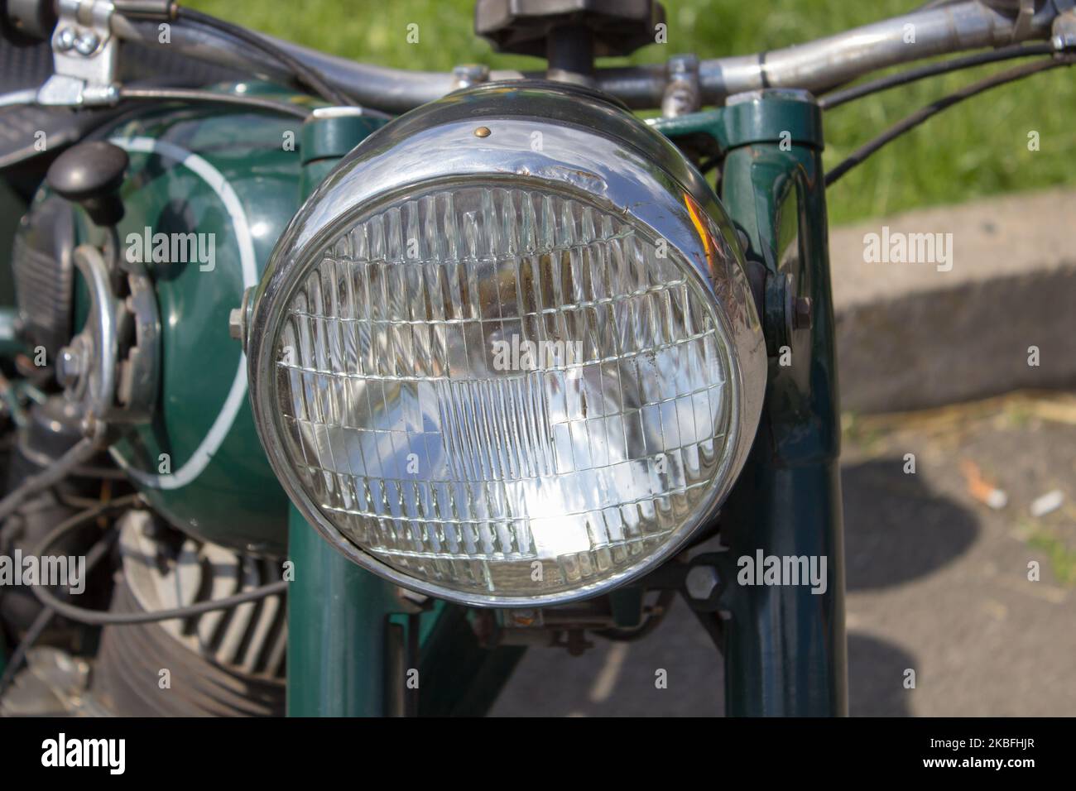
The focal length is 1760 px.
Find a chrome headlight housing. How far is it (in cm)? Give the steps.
Location: (510, 350)
Edges: (415, 587), (601, 96)
Size in pixels = √((601 − 415)² + (587 − 96)²) = 525 px
True size ≈ 20.8 cm
Distance from the camera = focal length × true size / size in pixels = 1760 × 20.8 / 525 = 69.7 cm
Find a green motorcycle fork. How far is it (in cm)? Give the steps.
Location: (791, 422)
Edges: (774, 90), (791, 715)
Size in pixels = √((791 − 774)² + (715 − 90)²) = 625 px
True size ≈ 27.0 cm
Distance from the camera = focal length × true size / size in pixels = 1760 × 27.0 / 625 = 76.0 cm
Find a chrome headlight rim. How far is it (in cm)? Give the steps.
Location: (540, 174)
Edges: (261, 285), (742, 276)
Size in pixels = √((742 − 261)² + (285 − 276)²) = 481 px
True size ≈ 18.6 cm
Distance from the camera = focal length × true size / size in pixels = 1760 × 18.6 / 481 = 68.1 cm
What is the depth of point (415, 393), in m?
0.711
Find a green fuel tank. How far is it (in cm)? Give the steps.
Location: (196, 307)
Edges: (203, 107), (208, 539)
Size in pixels = √((208 − 203)² + (539 − 107)²) = 432 px
True size ≈ 21.7 cm
Distance from the camera = focal length × true size / size in pixels = 1760 × 21.7 / 432 = 88.4 cm
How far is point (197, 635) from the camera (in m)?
0.978
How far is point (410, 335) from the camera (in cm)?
70.2
